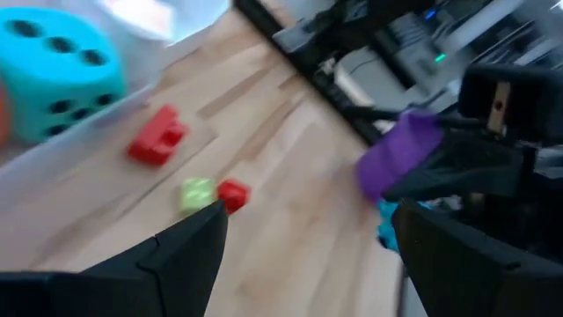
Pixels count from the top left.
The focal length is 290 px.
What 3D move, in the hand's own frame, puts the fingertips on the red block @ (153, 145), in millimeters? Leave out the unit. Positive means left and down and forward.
[+142, +28, +177]
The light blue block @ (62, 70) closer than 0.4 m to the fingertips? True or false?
true
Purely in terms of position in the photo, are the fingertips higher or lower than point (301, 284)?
higher
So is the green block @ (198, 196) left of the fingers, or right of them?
left
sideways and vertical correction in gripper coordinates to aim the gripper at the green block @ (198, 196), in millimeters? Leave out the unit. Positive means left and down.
[+100, +82]
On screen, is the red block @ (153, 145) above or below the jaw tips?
above
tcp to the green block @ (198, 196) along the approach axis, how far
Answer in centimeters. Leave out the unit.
17.1
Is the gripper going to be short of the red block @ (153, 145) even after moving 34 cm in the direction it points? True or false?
false
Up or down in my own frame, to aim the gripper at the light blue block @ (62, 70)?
up
